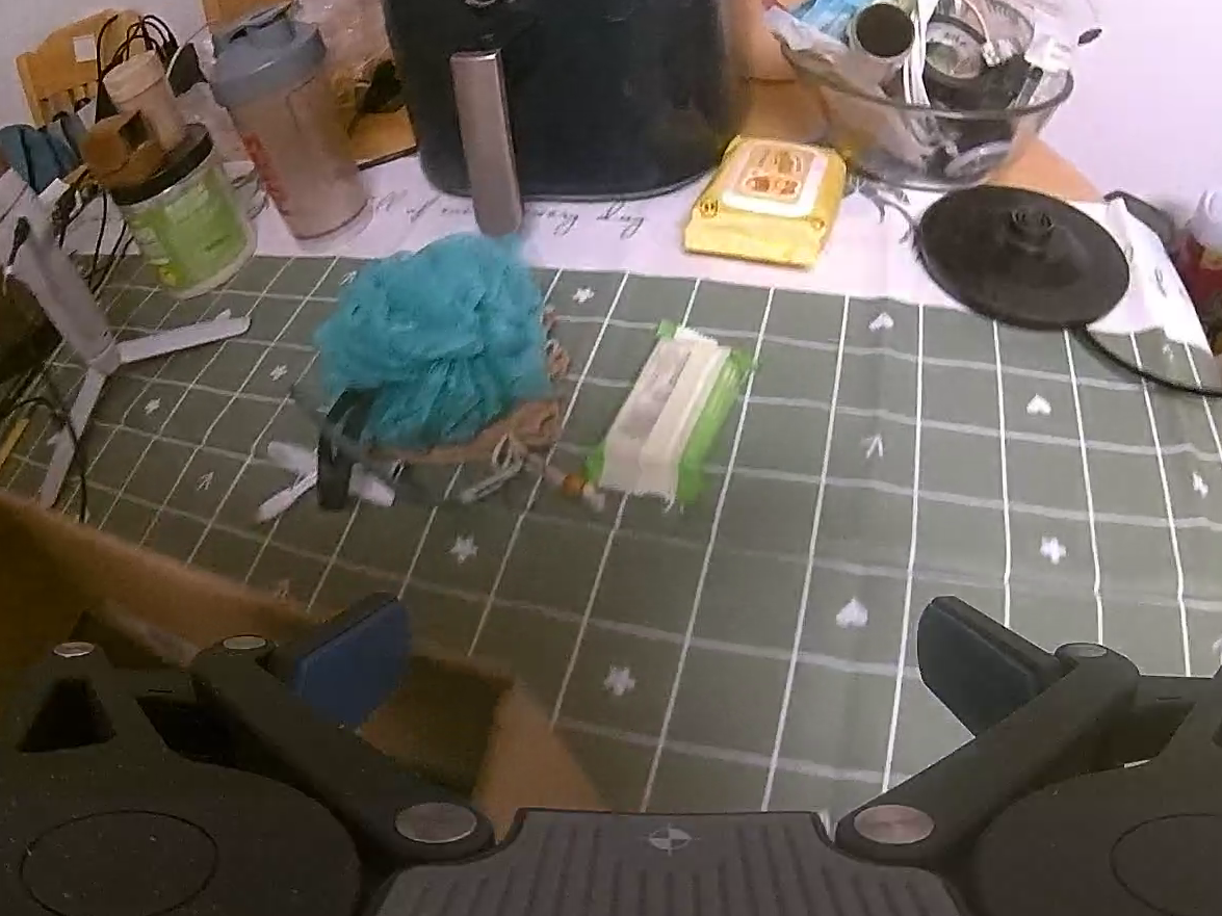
1. Judging by the image, which way, down or up, should the yellow wipes pack go to reach the cardboard box near column 10, row 580?
down
2. Does the cardboard box near column 10, row 580 have to shift right or left so it's in the horizontal middle of the photo?
right
3. To get to the cardboard box near column 10, row 580, must the yellow wipes pack move right or left in the picture?
left
